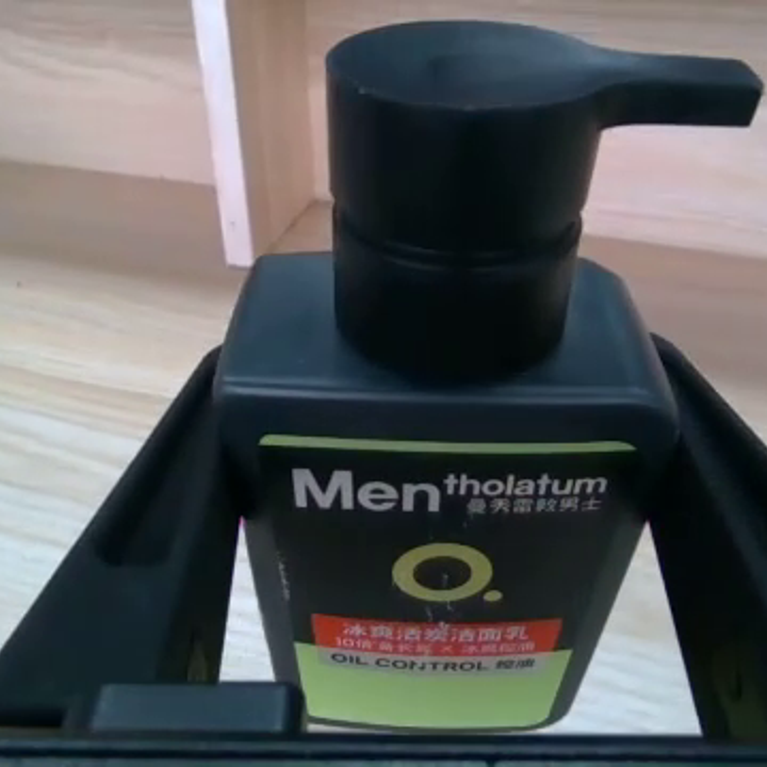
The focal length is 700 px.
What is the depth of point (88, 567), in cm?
7.6
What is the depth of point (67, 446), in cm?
28.8
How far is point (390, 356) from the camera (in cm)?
8.9
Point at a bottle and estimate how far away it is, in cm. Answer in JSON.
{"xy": [446, 408], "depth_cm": 8.7}
